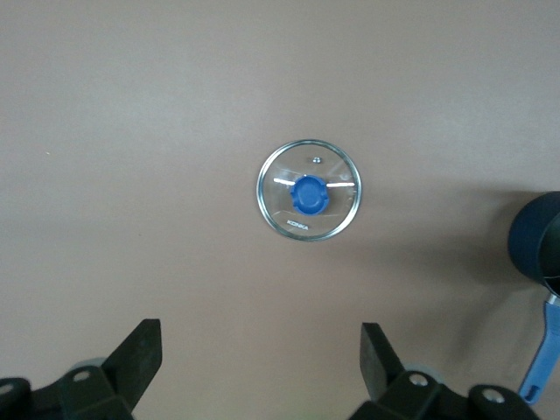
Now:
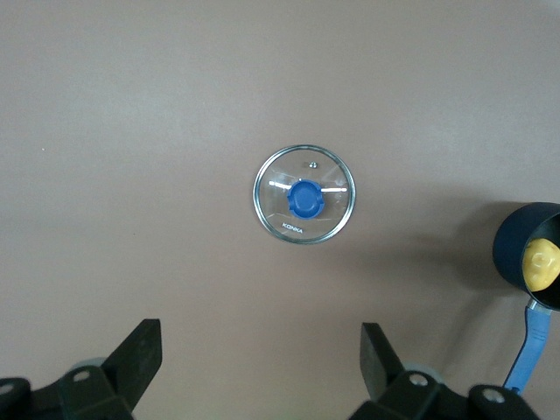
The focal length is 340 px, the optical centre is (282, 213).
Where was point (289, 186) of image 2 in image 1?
[292, 182]
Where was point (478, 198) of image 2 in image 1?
[490, 189]
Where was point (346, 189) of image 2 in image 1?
[352, 183]
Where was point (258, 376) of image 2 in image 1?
[268, 376]
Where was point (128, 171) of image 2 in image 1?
[131, 172]
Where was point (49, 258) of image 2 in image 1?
[57, 261]
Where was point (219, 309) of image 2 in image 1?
[226, 309]
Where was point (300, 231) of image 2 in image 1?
[306, 228]
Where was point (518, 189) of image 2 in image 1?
[533, 178]
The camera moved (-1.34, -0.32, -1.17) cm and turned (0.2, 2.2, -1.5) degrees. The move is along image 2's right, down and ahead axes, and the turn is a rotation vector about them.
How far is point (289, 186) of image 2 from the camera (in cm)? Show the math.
In image 1: (292, 182)
Lens distortion: small
Corrected for the turn = (292, 182) rotated by (-0.2, -2.2, 1.5) degrees = (280, 183)
Parallax in x = 280 - 289 = -9 px, too small to triangulate
Depth by eye ≈ 58.1 cm
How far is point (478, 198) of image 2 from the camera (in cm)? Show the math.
In image 1: (490, 189)
Lens distortion: small
Corrected for the turn = (490, 189) rotated by (-0.2, -2.2, 1.5) degrees = (473, 196)
Parallax in x = 473 - 478 = -5 px, too small to triangulate
Depth by eye ≈ 58.4 cm
